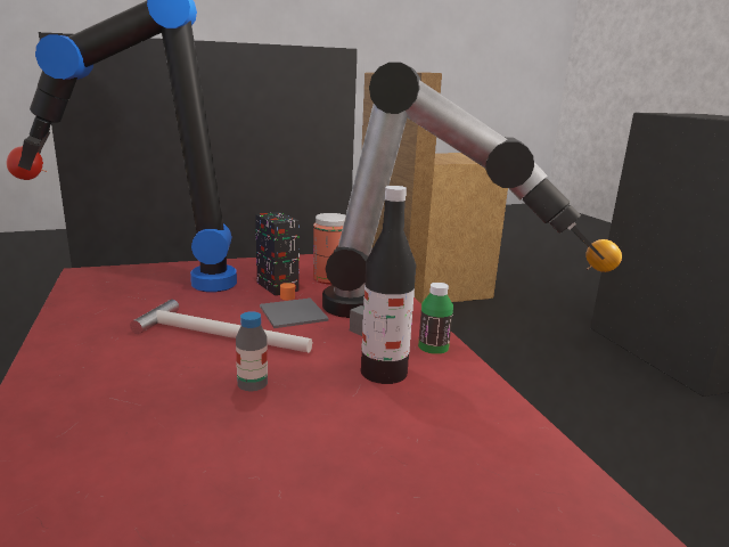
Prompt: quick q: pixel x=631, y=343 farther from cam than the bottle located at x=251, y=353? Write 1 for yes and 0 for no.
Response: 1

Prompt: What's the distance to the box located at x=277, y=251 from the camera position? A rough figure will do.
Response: It's about 1143 mm away.

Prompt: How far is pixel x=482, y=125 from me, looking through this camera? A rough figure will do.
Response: Its depth is about 1003 mm.

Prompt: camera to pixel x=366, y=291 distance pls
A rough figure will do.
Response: It's roughly 828 mm from the lens.

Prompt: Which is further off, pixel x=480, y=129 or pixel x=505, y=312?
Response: Pixel x=505, y=312 lies farther out.

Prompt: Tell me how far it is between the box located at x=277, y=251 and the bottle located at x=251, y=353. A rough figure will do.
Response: Somewhere around 386 mm.

